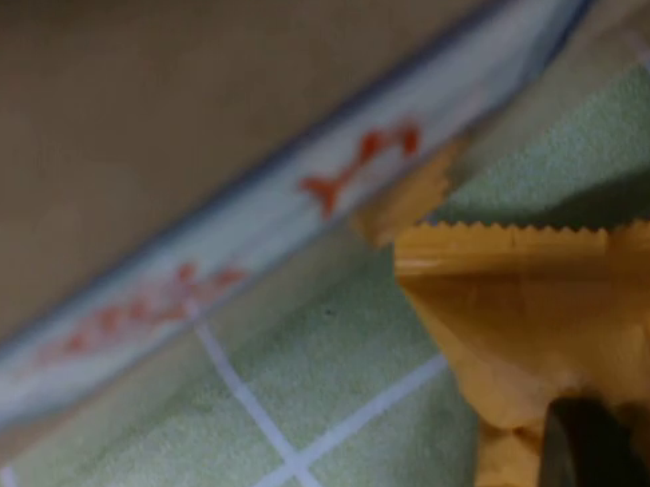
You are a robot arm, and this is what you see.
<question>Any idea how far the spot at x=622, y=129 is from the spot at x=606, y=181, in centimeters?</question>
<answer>It's about 1.0 centimeters.</answer>
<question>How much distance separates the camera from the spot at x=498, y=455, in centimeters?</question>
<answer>About 12.8 centimeters from the camera.</answer>
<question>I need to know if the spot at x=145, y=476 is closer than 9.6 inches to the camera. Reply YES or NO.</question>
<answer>YES</answer>
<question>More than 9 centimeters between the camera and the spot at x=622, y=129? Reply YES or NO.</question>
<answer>YES</answer>
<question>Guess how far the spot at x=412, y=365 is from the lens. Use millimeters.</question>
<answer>It's 161 millimeters away.</answer>
